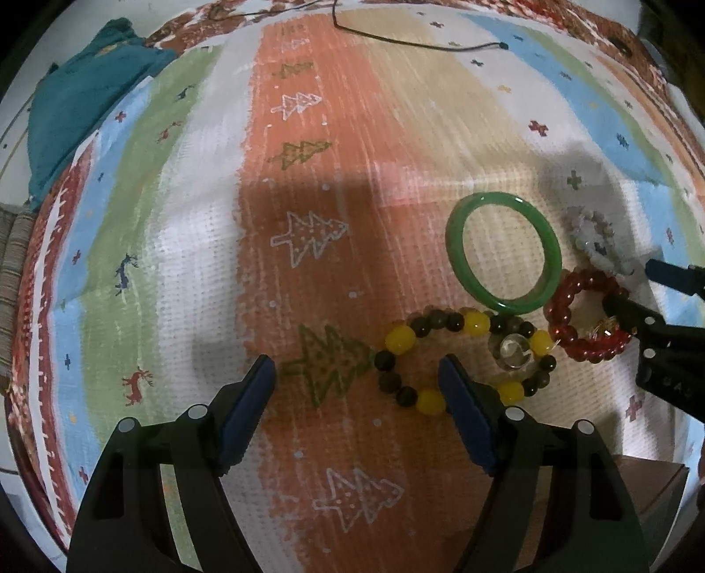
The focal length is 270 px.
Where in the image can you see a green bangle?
[503, 251]

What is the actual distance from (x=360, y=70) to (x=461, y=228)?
0.588ft

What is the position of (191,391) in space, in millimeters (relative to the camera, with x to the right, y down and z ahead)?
(-91, 55, 121)

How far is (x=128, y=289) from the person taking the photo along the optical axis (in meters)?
0.14

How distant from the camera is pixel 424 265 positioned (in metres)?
0.13

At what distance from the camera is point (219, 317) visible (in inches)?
5.15

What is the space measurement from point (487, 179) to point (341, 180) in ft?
0.30

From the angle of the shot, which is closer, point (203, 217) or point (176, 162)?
point (203, 217)

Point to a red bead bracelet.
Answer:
(581, 318)

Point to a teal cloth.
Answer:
[83, 115]

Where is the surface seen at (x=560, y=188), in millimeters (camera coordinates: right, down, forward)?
(142, -71, 139)

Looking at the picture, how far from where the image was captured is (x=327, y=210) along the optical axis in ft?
0.48

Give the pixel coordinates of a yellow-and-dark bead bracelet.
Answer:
(466, 352)

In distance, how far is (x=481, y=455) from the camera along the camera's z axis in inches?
2.53

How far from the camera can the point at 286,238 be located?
0.14 meters

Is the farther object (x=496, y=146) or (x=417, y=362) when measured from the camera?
(x=496, y=146)

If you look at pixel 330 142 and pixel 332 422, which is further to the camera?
pixel 330 142

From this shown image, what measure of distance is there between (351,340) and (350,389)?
0.02m

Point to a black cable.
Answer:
[419,45]

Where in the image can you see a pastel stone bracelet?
[594,243]

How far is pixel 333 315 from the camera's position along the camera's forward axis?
0.13 meters

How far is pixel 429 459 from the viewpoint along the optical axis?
106 mm

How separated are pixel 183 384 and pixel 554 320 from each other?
210 mm
